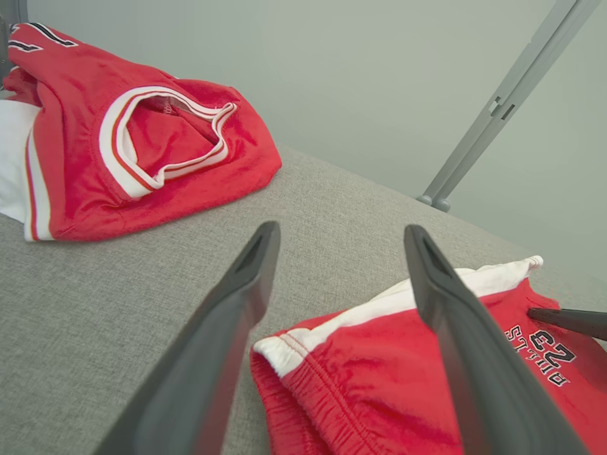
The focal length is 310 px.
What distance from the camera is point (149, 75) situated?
276 mm

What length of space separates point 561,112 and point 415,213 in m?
0.461

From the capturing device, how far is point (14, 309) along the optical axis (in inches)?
6.28

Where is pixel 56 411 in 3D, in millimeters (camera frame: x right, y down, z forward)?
(-107, 80, 138)

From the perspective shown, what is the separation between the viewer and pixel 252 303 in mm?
78

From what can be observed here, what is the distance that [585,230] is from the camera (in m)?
0.696

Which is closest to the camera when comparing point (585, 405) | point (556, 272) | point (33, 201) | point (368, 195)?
point (33, 201)

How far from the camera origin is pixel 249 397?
16.4 cm

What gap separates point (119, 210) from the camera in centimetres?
20.8

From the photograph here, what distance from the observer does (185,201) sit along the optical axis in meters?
0.232

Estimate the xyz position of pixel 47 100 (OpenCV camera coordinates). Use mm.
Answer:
(-161, -80, 197)

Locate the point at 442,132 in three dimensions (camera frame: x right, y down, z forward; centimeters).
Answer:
(28.8, -19.7, 61.0)

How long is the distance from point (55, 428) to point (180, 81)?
0.920 ft

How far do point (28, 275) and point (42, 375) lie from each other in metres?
0.058

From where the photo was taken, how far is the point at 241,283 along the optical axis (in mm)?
78

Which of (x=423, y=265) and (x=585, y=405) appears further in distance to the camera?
(x=585, y=405)

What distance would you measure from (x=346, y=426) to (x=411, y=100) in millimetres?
594

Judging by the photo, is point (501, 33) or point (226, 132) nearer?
point (226, 132)

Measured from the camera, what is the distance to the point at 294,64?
0.579m

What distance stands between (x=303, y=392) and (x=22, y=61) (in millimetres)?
276

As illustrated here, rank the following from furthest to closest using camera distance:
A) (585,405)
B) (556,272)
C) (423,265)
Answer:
(556,272) → (585,405) → (423,265)

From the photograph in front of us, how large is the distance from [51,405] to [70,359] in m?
0.020

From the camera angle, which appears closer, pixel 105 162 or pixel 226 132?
pixel 105 162
